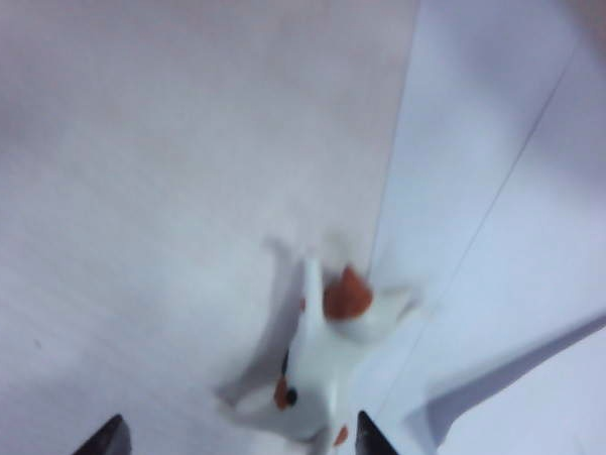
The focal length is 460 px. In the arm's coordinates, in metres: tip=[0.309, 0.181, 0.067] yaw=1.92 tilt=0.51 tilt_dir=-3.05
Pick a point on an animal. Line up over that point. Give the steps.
Animal: pixel (320, 389)
Spot straight below the gripper: (242, 366)
Error right in the picture ≈ 0.020 m
Error up in the picture ≈ -0.002 m
Picture right, in the arm's axes = (cos(yaw), sin(yaw)) = (cos(1.92), sin(1.92)) = (-0.342, 0.940)
Picture up, in the arm's axes = (-sin(yaw), cos(yaw)) = (-0.940, -0.342)
Move = error right · picture right + error up · picture up = 0.020 · (-0.342, 0.940) + (-0.002) · (-0.940, -0.342) = (-0.005, 0.019) m
Goal = tip + move = (0.309, 0.181) + (-0.005, 0.019) = (0.304, 0.200) m
Distance to move = √((-0.005)² + 0.019²) = 0.01965 m
Already lined up (within 0.02 m)? 0.01965 < 0.02, so yes
